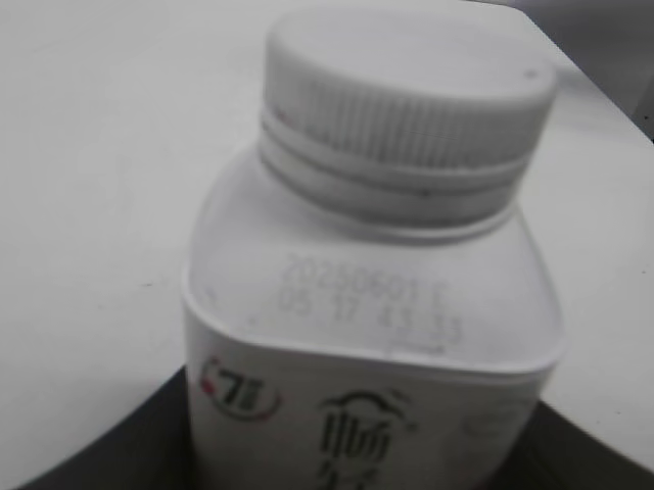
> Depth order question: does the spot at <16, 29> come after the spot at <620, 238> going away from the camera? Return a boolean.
True
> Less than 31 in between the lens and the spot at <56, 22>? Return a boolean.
True
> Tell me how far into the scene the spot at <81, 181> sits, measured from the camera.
9.0 in
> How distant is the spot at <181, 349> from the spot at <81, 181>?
4.4 in
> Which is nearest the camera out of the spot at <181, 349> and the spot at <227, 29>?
The spot at <181, 349>
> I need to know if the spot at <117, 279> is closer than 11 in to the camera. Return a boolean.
True
